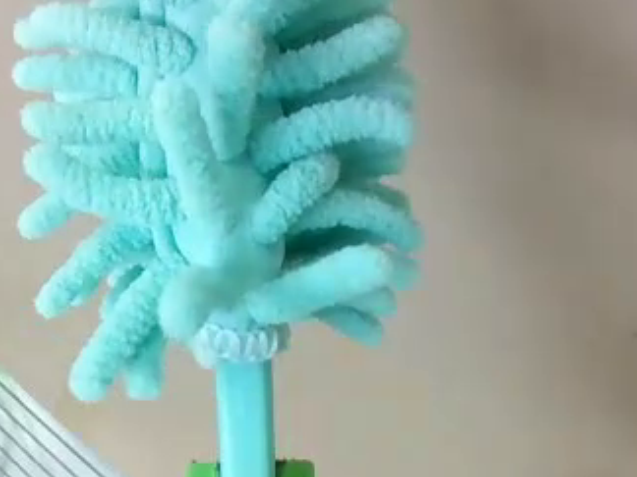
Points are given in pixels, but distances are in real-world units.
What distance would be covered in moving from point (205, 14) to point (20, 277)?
478 mm

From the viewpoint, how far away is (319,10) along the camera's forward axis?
10.9 cm

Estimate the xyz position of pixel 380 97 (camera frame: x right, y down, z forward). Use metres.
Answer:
(0.010, -0.022, 0.109)

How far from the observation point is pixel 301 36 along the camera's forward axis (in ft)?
0.360

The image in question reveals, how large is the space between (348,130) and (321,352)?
316 mm

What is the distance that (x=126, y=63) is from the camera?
0.366 ft

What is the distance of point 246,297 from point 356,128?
0.100ft

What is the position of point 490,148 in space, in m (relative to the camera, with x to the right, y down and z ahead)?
(0.087, -0.047, 0.352)

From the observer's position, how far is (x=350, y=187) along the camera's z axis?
112 mm

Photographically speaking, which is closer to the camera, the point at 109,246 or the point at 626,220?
the point at 109,246

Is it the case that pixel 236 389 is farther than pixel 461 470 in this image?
No

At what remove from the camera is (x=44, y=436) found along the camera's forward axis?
0.756 metres

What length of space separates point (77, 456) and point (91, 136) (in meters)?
0.711

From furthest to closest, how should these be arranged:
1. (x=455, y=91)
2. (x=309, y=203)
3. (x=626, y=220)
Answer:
(x=455, y=91) > (x=626, y=220) > (x=309, y=203)

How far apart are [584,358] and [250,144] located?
286 millimetres

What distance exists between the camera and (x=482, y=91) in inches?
13.76

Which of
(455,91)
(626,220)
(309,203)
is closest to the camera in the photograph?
(309,203)

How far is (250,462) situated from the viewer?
4.51 inches

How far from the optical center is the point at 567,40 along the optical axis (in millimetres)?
327

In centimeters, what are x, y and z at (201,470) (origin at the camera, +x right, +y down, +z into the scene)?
(-2.2, 4.4, 12.8)

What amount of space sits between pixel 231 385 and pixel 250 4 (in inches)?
2.36

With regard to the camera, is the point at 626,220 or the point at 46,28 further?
the point at 626,220

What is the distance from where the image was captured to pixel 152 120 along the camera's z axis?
10.2 cm
